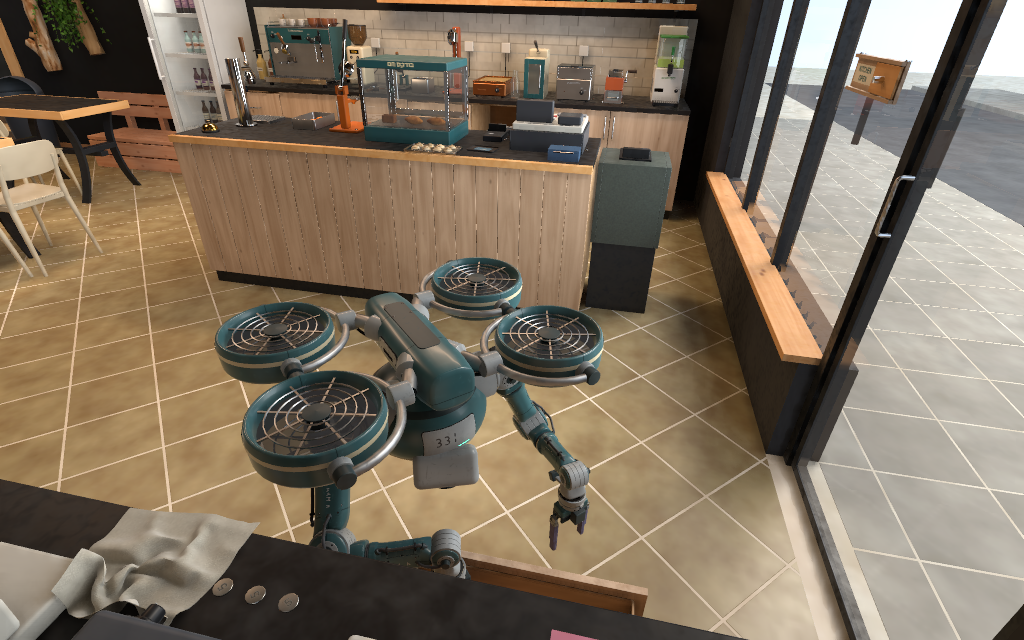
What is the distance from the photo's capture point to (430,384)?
995mm

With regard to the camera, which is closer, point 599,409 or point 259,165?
point 599,409

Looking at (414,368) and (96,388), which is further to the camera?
(96,388)

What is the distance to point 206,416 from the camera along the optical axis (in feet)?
7.342

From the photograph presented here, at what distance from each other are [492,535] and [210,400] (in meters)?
1.444

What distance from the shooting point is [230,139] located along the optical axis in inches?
109.78

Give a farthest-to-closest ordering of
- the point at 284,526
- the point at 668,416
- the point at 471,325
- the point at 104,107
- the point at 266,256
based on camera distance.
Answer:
1. the point at 104,107
2. the point at 266,256
3. the point at 471,325
4. the point at 668,416
5. the point at 284,526

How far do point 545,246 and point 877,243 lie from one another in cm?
147.9

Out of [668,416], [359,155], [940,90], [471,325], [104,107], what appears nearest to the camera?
[940,90]

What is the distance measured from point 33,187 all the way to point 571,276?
11.722 ft

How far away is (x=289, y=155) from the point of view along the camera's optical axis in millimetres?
2769

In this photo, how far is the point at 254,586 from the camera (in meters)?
0.652

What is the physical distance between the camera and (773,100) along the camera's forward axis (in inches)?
117.00

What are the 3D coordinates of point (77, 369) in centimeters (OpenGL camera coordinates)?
(-207.9, -23.7, -250.1)

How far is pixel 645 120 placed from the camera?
4.104 meters

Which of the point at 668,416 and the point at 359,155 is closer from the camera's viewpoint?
the point at 668,416

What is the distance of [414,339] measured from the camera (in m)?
1.089

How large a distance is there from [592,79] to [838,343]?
3219mm

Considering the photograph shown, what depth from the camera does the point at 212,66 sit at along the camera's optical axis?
15.339 feet

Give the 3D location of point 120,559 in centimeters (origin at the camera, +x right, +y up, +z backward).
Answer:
(-50.5, -30.9, -67.4)

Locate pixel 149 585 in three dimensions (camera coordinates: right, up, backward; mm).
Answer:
(-447, -327, -644)

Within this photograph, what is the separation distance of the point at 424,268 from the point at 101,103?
3.743 meters

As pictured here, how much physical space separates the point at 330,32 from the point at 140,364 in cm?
333.7
